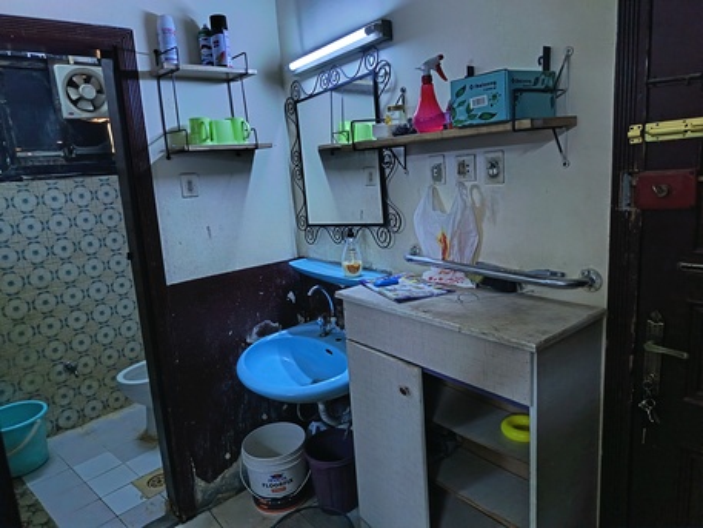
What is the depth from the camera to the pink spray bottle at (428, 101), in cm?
146.5
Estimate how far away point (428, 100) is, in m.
1.415
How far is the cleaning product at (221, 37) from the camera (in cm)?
199.2
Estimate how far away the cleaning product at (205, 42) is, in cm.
192.3
